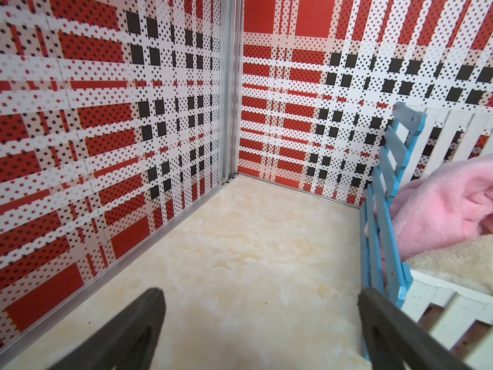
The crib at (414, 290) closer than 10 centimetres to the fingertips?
No
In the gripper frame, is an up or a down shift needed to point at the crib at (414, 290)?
Down
